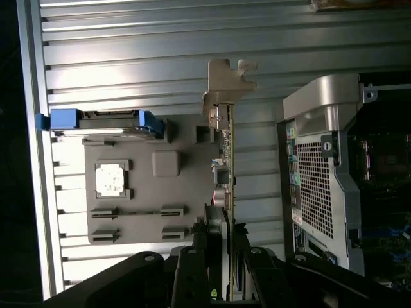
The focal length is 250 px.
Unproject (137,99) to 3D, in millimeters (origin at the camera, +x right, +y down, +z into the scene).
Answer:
(-111, -95, 419)

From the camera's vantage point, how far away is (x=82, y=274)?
0.423 m

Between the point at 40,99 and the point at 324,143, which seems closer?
the point at 324,143

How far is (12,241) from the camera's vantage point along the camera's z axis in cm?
126.2

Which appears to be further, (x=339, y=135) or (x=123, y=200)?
(x=123, y=200)

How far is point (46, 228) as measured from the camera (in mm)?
420

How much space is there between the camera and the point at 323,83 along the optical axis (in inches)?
10.09

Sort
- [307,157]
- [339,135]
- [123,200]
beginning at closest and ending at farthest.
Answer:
[339,135], [307,157], [123,200]

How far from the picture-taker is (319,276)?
9.3 centimetres

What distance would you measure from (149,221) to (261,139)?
230mm

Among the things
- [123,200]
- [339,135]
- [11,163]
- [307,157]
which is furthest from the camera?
[11,163]

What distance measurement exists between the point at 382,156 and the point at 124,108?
0.426 metres

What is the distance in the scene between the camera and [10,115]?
1.263 m

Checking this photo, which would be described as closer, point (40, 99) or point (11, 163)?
point (40, 99)

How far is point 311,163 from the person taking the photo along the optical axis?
327mm

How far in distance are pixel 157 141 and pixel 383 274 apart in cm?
42.1

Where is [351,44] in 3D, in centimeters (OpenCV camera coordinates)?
(24.6, -18.8, 41.9)

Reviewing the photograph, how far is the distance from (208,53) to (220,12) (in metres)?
0.073

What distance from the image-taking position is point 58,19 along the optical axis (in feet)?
1.386

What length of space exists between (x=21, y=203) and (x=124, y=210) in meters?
1.170

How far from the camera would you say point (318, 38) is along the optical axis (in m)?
0.419

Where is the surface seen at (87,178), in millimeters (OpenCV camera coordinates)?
(-191, 34, 411)

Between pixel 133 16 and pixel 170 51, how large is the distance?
0.285 ft
